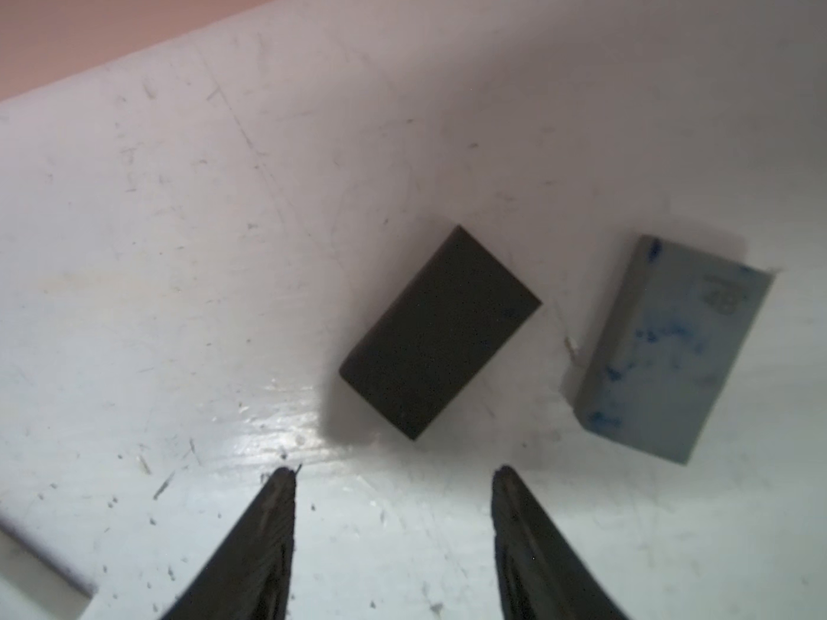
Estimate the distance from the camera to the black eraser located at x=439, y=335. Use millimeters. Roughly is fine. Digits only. 97
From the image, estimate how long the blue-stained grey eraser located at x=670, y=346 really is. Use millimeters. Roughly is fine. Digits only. 44
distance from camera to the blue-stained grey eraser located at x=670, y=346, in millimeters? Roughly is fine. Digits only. 89
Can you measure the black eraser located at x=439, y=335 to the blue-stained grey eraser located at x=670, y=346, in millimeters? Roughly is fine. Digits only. 51
